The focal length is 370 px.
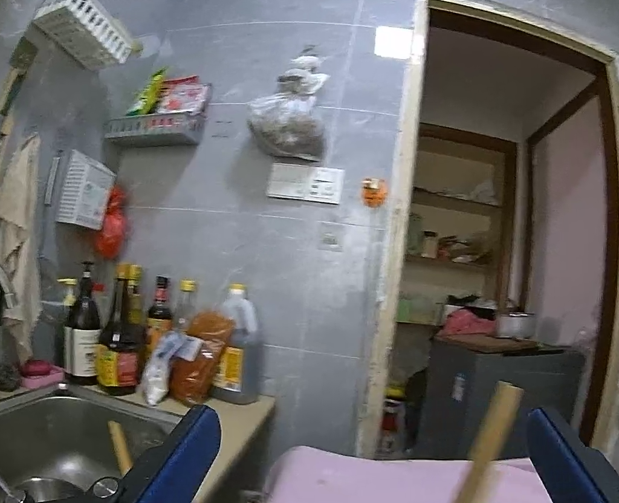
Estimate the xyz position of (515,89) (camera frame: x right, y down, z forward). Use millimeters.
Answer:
(1131, -990, 1761)

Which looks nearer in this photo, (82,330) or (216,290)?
(82,330)

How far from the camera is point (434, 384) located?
144.6 cm

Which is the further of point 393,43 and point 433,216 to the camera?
point 433,216

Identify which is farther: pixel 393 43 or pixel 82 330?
pixel 393 43

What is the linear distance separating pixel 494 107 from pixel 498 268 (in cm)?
103.3

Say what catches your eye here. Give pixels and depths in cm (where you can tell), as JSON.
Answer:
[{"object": "wooden-handled utensil", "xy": [479, 476], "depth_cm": 16.2}, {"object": "open doorway", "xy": [512, 234], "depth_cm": 195.0}, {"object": "steel sink", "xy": [59, 440]}]

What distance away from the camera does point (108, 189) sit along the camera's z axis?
804 mm

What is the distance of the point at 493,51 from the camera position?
1.505m

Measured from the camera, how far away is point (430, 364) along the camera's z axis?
1.542m

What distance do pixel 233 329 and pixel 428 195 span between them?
67.65 inches

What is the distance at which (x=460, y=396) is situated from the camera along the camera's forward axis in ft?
3.812

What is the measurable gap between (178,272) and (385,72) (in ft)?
2.395

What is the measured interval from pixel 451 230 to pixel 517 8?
1.467 meters

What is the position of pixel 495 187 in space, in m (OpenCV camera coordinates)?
(1.133, -0.429, 2.085)

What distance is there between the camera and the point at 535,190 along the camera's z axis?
1.809m

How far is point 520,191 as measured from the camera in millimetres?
1960

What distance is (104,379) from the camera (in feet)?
2.127
